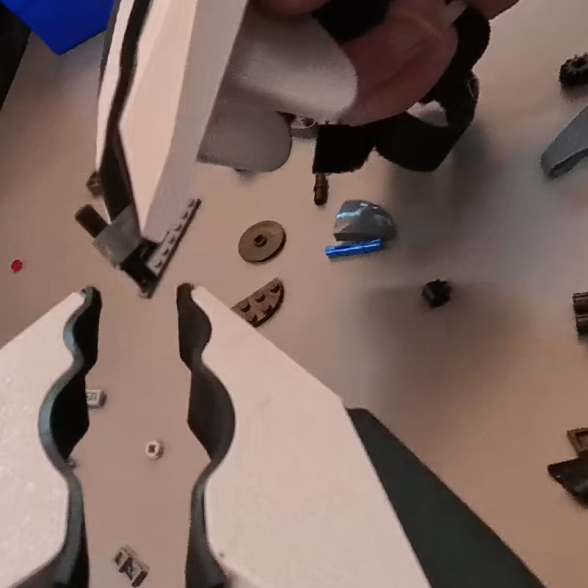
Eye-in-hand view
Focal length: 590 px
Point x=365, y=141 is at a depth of 24 centimetres.
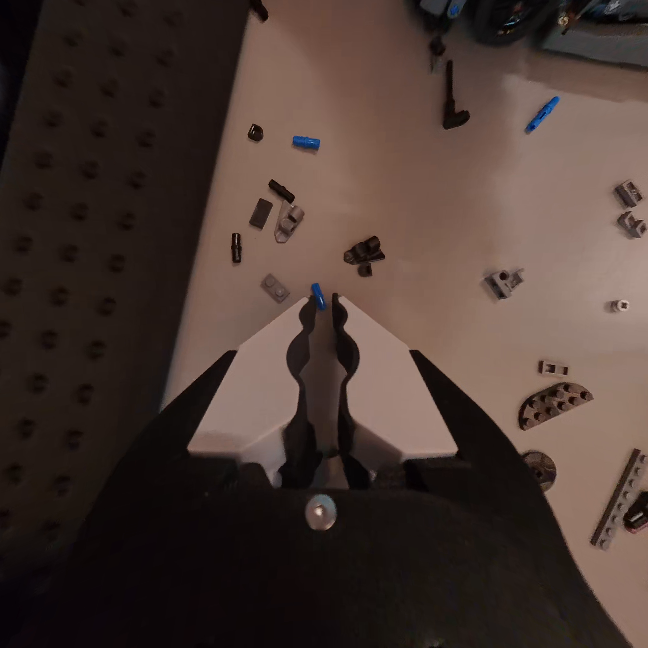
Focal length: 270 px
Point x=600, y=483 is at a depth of 17 centimetres.
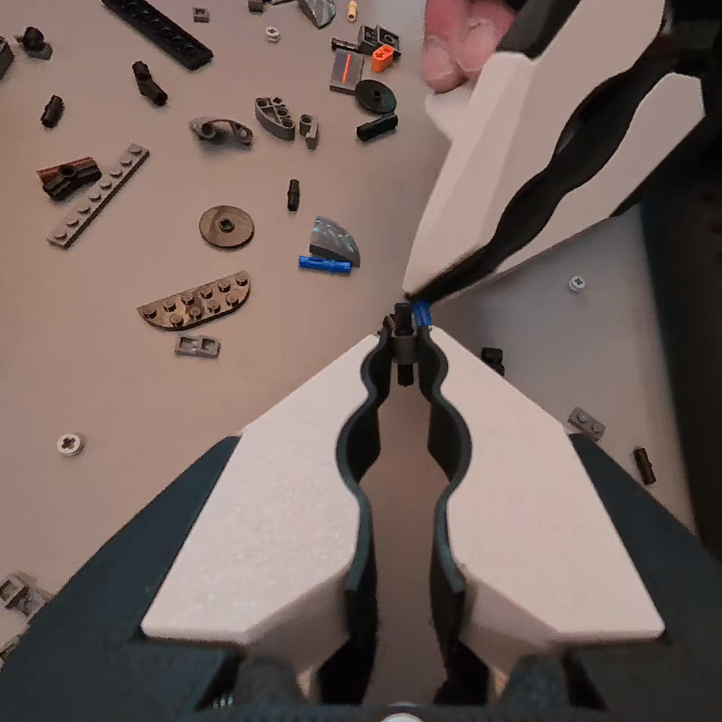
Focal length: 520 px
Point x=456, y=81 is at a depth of 16 centimetres.
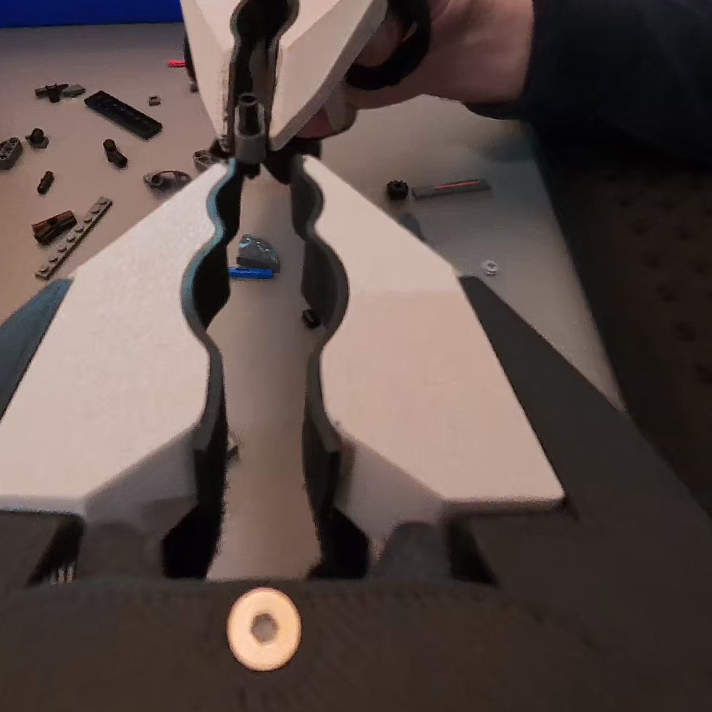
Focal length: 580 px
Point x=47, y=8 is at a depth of 40 centimetres.
